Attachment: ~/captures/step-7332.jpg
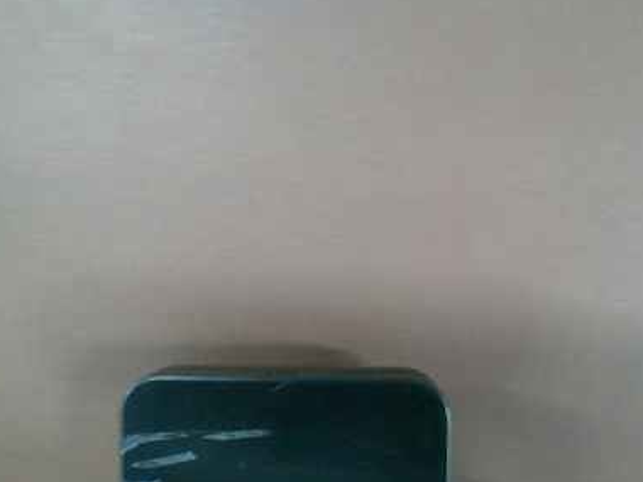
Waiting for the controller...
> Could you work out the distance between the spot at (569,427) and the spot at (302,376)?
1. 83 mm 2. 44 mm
1. 83 mm
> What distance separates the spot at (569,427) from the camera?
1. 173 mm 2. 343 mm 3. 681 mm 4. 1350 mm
1. 173 mm
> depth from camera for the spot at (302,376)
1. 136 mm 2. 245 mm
1. 136 mm
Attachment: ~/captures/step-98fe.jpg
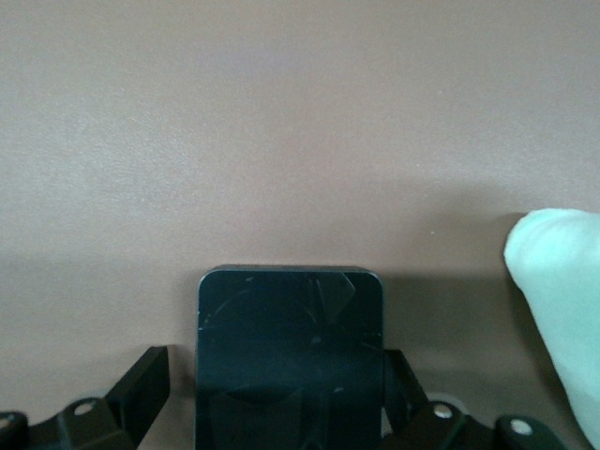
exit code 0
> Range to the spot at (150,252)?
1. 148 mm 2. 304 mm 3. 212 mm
1. 148 mm
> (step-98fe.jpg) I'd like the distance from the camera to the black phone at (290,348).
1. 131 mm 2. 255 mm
1. 131 mm
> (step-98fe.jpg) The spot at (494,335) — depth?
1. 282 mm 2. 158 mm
2. 158 mm
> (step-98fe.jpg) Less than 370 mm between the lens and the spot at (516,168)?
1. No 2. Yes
2. Yes
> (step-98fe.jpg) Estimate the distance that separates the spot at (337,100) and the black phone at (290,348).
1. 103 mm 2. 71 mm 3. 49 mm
1. 103 mm
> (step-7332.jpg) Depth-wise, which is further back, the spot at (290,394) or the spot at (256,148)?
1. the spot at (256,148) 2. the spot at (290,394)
1. the spot at (256,148)
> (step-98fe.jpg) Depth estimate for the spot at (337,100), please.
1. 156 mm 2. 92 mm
1. 156 mm
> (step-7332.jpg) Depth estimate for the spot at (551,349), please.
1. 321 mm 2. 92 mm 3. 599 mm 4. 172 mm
4. 172 mm
